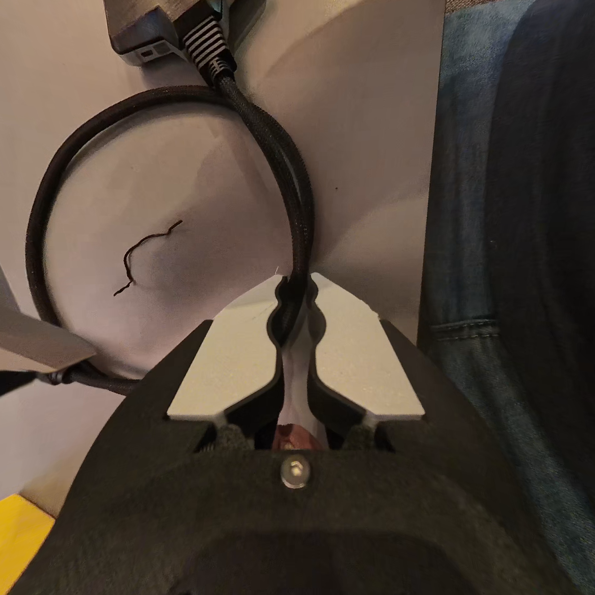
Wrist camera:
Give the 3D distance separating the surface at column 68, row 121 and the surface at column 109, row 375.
7.1 in.
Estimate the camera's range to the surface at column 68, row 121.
6.9 in.
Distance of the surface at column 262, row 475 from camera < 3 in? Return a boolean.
True
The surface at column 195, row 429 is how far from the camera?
2.4 in.
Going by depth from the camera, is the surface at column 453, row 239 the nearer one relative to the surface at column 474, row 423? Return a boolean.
False
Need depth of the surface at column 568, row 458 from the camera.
4.9 in.
